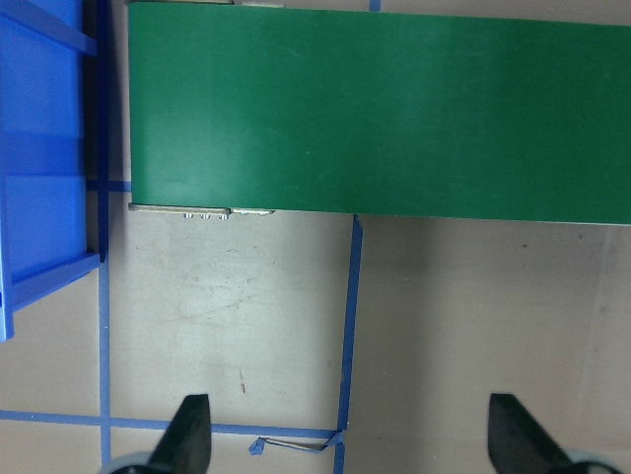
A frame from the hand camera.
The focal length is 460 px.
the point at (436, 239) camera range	43 cm
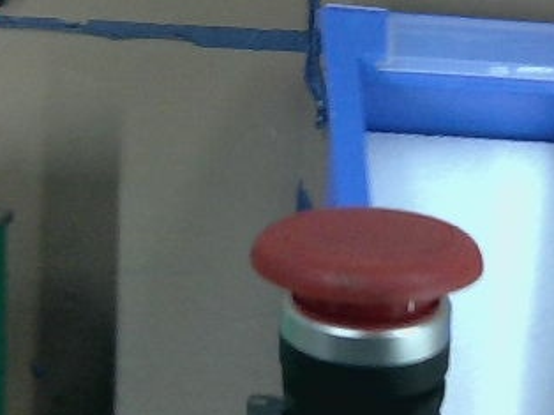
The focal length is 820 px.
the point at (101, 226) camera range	39 cm
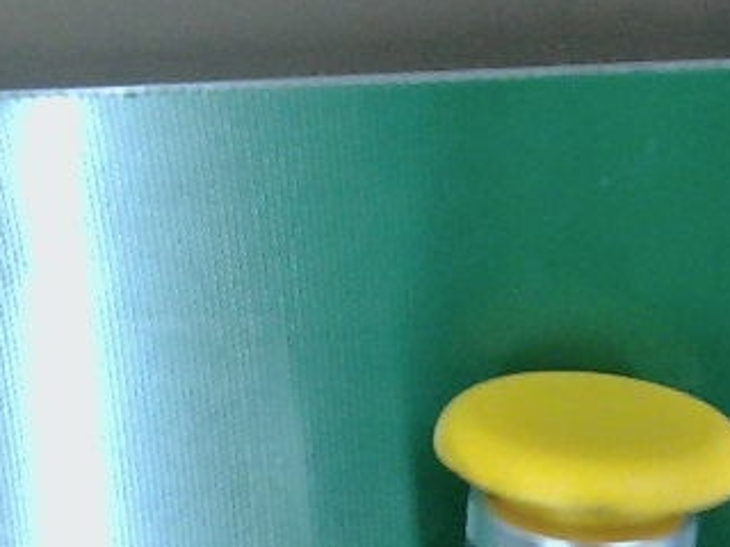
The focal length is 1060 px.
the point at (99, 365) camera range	16 cm
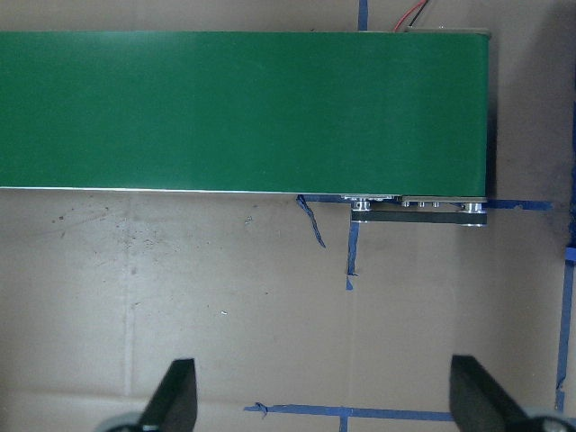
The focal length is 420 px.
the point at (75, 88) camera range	39 cm
